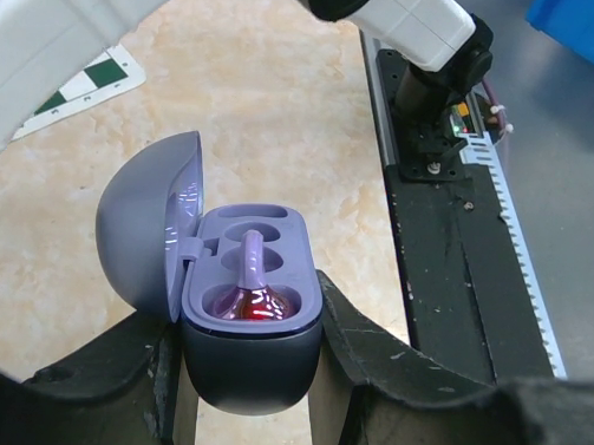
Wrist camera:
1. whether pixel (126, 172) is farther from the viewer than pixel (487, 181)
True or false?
false
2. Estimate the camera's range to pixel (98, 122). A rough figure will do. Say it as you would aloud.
fifty-two centimetres
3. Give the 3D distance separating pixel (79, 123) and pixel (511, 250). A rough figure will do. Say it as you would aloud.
forty-six centimetres
